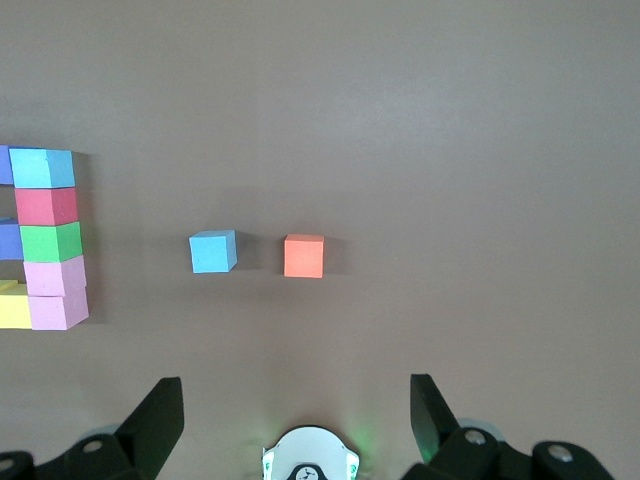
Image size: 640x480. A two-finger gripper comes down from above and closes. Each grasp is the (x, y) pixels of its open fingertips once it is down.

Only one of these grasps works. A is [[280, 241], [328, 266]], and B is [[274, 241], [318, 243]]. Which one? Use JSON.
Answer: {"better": "A", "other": "finger_hits_object"}

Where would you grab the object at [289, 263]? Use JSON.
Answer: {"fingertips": [[281, 253], [328, 255]]}

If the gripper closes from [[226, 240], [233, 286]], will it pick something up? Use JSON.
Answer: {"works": false, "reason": "finger_hits_object"}

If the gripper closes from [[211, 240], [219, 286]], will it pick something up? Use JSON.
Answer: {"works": false, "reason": "finger_hits_object"}

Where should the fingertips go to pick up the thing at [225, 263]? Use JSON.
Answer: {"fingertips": [[215, 224], [223, 274]]}

